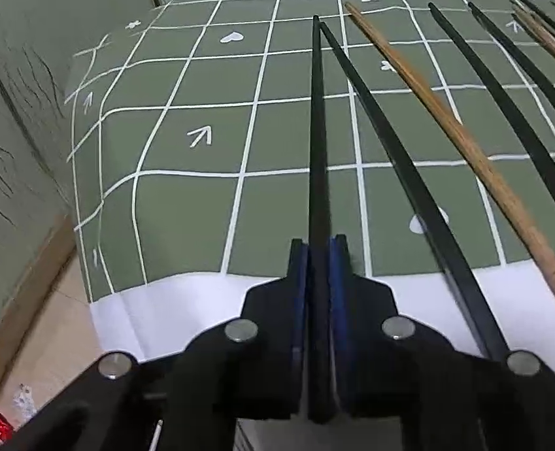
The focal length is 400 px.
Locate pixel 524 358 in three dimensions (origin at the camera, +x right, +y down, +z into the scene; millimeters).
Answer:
(48, 29, 67)

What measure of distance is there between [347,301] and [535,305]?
0.229 ft

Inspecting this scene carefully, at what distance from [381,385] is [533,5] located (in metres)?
0.308

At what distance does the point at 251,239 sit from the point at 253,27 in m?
0.177

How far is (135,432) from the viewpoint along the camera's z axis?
6.6 cm

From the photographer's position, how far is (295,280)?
0.338ft

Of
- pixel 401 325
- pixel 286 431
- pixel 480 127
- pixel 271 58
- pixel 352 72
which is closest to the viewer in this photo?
pixel 401 325

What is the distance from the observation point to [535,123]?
0.516 feet

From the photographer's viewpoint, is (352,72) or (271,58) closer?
(352,72)

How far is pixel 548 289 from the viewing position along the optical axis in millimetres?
112

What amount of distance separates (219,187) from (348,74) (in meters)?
0.096

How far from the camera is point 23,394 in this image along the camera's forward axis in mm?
582

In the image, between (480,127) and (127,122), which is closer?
(480,127)

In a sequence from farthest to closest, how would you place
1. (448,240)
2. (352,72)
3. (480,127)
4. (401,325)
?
(352,72)
(480,127)
(448,240)
(401,325)

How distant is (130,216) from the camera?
16.6cm

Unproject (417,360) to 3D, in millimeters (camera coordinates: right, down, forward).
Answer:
(26, 27, 71)

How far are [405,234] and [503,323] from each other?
0.156ft

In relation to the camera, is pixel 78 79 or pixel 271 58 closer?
pixel 271 58

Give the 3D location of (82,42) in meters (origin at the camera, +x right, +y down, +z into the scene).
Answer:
(-0.377, -0.324, 0.636)

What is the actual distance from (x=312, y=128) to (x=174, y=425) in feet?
0.479

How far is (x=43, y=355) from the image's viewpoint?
62.5cm

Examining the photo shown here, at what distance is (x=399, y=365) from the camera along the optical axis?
7.4cm

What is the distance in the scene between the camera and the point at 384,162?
15.9 centimetres
